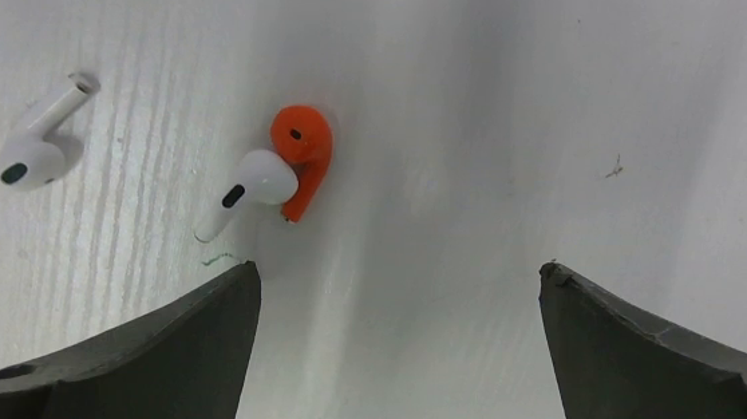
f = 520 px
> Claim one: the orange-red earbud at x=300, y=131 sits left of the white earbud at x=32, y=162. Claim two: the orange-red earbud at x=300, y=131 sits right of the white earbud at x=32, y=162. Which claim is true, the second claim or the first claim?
The second claim.
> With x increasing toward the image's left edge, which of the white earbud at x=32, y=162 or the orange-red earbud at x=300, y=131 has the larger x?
The white earbud.
